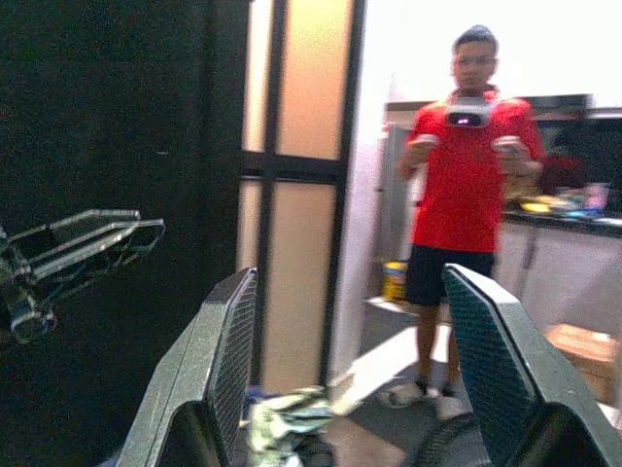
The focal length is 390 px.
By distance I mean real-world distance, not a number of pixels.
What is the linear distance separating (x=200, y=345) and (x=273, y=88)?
1.155m

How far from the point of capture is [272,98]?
1.150 meters

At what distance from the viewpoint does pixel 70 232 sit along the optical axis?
11.25 inches

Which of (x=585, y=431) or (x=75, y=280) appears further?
(x=75, y=280)

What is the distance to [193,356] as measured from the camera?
0.250ft

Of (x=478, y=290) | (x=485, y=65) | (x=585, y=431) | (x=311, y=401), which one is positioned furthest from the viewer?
(x=485, y=65)

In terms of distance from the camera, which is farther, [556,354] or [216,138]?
[216,138]

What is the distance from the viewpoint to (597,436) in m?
0.064

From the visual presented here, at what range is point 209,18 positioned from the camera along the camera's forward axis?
0.824 meters

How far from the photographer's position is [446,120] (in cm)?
141.4

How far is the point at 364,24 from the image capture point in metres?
1.397

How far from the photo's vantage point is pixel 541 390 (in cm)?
6.8

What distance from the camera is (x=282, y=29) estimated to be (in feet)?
3.703

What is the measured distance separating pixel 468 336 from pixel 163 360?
0.068 m

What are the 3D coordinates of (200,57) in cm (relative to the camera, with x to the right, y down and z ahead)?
(-23.2, -35.8, 82.5)

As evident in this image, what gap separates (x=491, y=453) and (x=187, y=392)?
0.065m

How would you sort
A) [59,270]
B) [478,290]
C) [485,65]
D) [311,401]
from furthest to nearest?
[485,65] > [311,401] > [59,270] > [478,290]

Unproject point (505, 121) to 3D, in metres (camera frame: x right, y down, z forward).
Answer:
(0.682, -0.377, 1.378)

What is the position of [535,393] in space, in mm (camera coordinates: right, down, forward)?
(39, 29, 69)

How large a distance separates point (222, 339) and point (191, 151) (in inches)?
32.08

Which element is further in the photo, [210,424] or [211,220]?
[211,220]

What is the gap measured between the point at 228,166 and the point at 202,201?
4.02 inches
